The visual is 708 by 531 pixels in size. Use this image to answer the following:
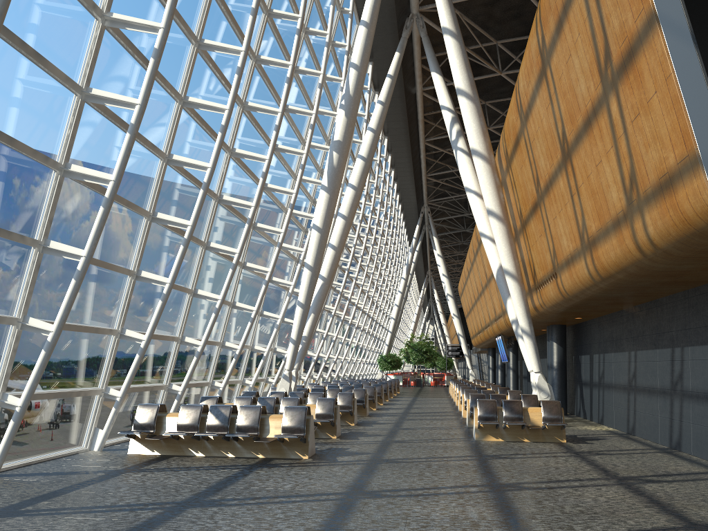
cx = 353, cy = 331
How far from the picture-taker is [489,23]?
27.8m

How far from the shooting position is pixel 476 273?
30.8 m

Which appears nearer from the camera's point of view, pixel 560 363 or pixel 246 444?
pixel 246 444

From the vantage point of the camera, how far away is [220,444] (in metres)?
10.6

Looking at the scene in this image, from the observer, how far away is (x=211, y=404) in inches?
545

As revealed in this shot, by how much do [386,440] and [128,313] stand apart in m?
5.81

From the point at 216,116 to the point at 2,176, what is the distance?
6.17 metres

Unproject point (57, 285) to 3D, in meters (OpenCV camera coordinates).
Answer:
(-4.49, -0.69, 9.24)

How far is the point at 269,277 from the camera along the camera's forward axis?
54.0ft

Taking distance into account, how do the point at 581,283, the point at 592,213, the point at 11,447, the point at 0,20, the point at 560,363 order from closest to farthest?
1. the point at 0,20
2. the point at 11,447
3. the point at 592,213
4. the point at 581,283
5. the point at 560,363

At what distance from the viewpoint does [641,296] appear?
12352 millimetres

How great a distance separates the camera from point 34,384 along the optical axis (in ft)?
27.7

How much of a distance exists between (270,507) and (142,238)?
21.4 feet

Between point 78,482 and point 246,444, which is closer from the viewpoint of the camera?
point 78,482

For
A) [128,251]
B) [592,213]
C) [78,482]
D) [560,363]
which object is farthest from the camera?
[560,363]

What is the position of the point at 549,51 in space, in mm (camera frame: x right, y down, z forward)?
(3291, -4721, 10271)

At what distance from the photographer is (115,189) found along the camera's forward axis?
27.7 ft

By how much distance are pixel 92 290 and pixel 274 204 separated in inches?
349

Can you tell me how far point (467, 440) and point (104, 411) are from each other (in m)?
7.43

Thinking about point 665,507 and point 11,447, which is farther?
point 11,447

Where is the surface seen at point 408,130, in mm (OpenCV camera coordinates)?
(2864, -10626, 32169)

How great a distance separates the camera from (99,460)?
32.7 ft

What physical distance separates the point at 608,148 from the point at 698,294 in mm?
3771
